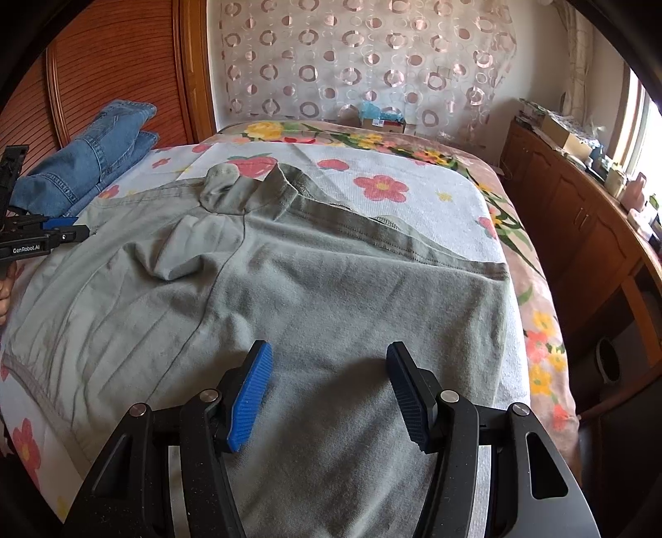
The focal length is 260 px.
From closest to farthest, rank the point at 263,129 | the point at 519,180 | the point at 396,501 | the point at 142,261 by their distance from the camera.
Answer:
1. the point at 396,501
2. the point at 142,261
3. the point at 263,129
4. the point at 519,180

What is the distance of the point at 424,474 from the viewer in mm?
89

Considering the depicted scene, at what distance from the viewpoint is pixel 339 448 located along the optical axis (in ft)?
0.322

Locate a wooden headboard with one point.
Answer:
[116,62]

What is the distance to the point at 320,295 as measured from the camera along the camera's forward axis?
0.151 meters

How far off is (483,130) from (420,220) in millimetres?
1952

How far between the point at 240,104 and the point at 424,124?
151.3cm

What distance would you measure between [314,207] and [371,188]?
85 millimetres

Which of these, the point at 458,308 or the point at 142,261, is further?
the point at 142,261

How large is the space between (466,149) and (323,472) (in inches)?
84.46

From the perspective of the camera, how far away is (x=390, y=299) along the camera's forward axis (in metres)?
0.148

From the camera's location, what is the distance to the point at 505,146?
1.415 metres

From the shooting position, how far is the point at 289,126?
3.634ft

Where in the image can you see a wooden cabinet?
(579, 215)

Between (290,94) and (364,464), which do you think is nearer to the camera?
(364,464)

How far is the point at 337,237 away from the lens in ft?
0.621

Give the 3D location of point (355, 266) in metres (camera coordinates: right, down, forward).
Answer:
(0.018, -0.012, 0.160)

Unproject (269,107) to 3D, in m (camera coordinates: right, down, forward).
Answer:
(-0.472, -1.457, 1.744)

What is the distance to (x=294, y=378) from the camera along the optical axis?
12.2 centimetres
